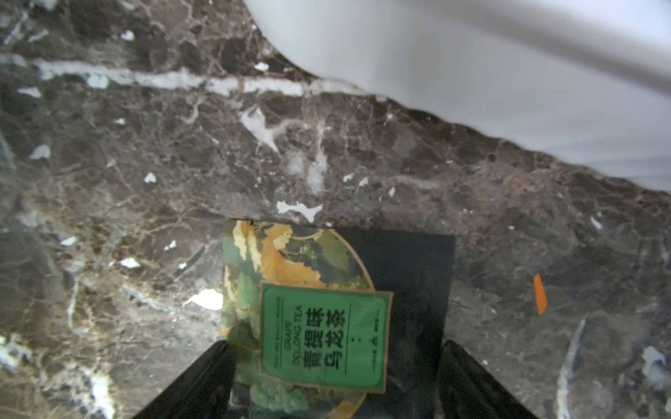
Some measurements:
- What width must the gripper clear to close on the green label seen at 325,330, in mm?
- roughly 48 mm
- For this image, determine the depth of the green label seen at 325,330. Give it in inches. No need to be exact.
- roughly 3 in
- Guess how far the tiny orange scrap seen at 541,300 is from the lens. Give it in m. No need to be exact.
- roughly 0.10 m
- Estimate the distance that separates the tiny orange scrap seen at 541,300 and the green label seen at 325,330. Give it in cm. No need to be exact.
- roughly 9 cm
